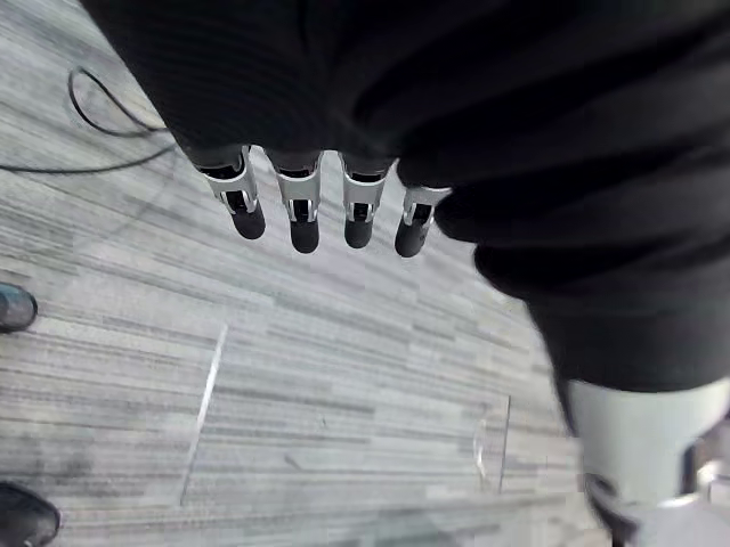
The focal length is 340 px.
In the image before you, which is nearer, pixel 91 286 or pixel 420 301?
pixel 91 286

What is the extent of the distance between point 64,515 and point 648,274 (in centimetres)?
71.5

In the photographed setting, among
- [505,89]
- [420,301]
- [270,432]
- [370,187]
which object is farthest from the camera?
[420,301]

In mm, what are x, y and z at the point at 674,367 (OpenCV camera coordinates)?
(81, 22, 93)

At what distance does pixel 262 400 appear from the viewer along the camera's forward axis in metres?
0.649

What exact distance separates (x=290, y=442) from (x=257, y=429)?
0.249 ft

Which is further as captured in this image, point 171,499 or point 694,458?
point 171,499

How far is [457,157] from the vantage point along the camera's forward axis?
0.218 ft

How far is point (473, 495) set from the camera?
38.50 inches

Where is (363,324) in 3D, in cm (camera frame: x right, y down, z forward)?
(-2.5, 9.1, 78.6)

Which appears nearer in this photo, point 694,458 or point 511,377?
point 694,458

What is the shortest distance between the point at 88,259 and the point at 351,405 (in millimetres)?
541

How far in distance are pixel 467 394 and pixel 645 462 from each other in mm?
899

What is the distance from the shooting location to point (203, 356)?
0.591 metres

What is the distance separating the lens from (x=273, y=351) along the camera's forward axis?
665mm

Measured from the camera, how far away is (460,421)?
95.3 cm

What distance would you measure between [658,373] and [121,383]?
640 millimetres

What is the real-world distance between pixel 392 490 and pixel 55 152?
35.38 inches

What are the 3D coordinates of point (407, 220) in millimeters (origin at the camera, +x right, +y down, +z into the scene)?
(16, -31, 166)

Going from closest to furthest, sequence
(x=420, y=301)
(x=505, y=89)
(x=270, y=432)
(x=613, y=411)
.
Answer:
(x=505, y=89)
(x=613, y=411)
(x=270, y=432)
(x=420, y=301)

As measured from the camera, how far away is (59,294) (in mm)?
486

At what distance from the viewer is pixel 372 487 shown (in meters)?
0.783

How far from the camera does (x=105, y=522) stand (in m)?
0.504
